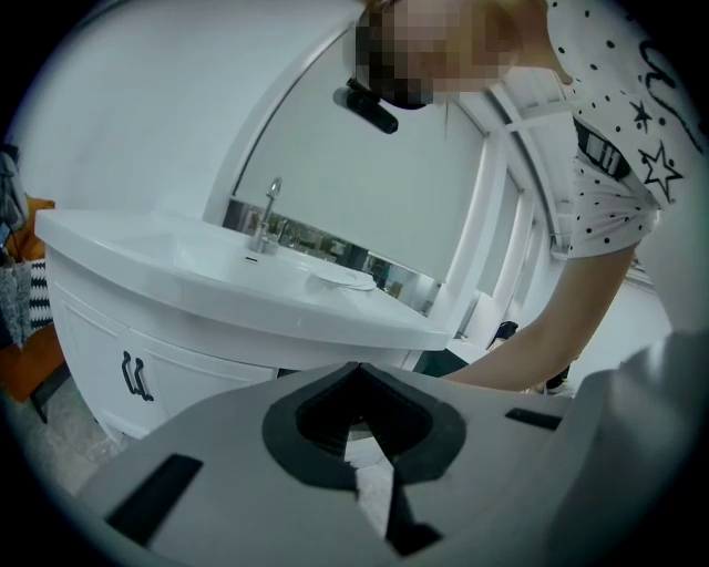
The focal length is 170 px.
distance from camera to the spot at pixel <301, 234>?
About 105.1 cm.
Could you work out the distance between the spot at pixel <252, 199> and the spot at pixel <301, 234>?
About 41.5 cm.
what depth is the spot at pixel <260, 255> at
About 52.7 cm.
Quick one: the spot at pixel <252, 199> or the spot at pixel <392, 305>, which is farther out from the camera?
The spot at pixel <252, 199>.
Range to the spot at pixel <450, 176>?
About 102.5 cm.
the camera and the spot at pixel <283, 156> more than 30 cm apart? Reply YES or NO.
YES.
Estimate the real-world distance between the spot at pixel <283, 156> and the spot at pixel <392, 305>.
About 82.4 cm.
